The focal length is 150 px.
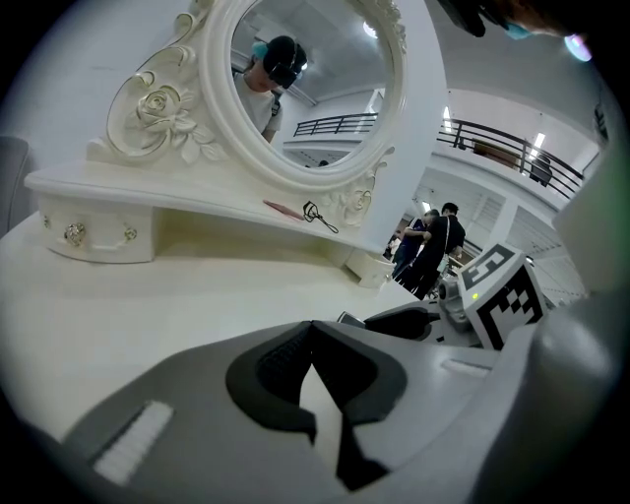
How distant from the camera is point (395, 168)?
0.524m

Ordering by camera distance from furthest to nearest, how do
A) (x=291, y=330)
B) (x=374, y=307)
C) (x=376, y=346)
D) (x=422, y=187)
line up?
(x=422, y=187) → (x=374, y=307) → (x=291, y=330) → (x=376, y=346)

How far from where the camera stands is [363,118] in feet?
9.494

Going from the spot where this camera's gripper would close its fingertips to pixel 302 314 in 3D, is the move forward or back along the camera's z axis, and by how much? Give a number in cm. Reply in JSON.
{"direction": "forward", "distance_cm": 7.9}

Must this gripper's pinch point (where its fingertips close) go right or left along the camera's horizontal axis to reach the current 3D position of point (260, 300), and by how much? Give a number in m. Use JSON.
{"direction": "left", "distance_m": 0.073}

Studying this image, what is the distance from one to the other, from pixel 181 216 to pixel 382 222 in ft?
2.491

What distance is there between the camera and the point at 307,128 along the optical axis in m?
3.837

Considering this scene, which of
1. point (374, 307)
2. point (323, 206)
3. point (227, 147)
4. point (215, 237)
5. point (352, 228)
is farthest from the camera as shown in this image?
point (352, 228)

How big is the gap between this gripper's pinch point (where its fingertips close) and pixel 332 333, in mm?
26

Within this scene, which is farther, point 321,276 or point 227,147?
point 321,276

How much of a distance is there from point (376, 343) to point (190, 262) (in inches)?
8.89

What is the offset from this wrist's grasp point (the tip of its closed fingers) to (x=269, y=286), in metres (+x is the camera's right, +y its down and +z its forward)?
(-0.071, 0.000, 0.099)

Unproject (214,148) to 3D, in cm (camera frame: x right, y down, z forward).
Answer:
(-15.8, -16.6, 18.6)

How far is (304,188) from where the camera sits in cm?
31.5

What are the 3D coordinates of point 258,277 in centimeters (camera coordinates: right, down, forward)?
(-8.2, 4.0, 21.7)

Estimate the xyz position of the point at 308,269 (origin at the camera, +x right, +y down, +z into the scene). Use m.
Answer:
(-0.007, 0.040, 0.315)

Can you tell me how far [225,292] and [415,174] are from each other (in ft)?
3.207

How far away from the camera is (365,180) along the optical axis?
420 mm

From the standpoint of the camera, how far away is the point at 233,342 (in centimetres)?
6.6

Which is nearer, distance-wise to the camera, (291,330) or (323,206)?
(291,330)

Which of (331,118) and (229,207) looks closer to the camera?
(229,207)

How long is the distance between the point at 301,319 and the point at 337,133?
453.2 centimetres

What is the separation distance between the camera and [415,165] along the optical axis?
630 mm

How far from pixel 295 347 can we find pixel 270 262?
0.668 feet

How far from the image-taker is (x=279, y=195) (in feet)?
0.981

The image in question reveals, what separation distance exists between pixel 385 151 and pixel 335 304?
0.472 meters

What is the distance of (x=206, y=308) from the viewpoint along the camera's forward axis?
12.9 cm
